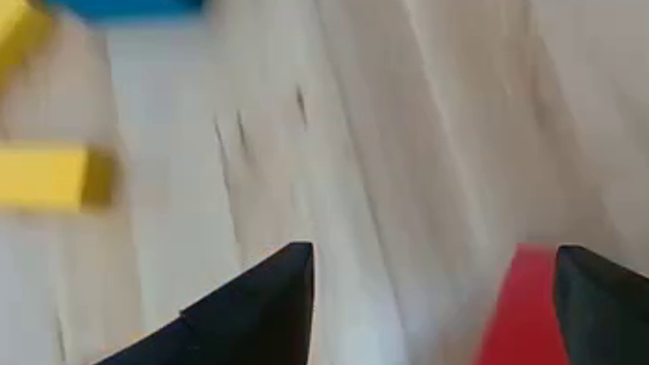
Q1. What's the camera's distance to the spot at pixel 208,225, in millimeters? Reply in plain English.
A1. The camera's distance to the spot at pixel 208,225 comes out to 241 millimeters.

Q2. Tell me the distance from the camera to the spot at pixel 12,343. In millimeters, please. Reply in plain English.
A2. The camera sees the spot at pixel 12,343 at a depth of 263 millimeters.

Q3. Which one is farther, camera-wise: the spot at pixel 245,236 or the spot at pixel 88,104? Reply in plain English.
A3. Between the spot at pixel 245,236 and the spot at pixel 88,104, the greater distance from the camera belongs to the spot at pixel 88,104.

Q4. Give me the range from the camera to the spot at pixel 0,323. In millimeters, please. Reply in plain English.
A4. Measured from the camera, the spot at pixel 0,323 is 267 millimeters away.

